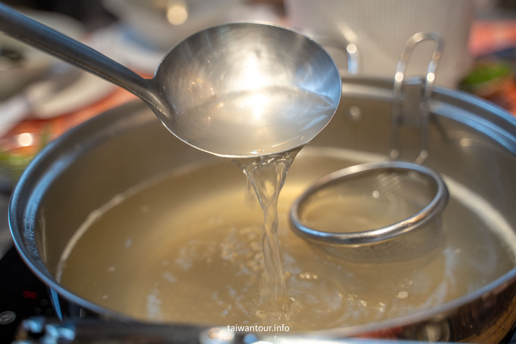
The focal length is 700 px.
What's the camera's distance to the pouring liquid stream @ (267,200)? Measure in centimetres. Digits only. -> 32.1
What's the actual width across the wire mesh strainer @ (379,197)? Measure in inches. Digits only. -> 2.6
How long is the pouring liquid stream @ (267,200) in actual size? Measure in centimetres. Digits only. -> 7.2
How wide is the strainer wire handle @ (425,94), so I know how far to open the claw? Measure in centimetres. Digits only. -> 1.9
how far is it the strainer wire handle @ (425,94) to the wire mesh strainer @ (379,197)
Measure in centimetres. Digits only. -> 6.2
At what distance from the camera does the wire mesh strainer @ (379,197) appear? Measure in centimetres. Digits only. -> 37.8
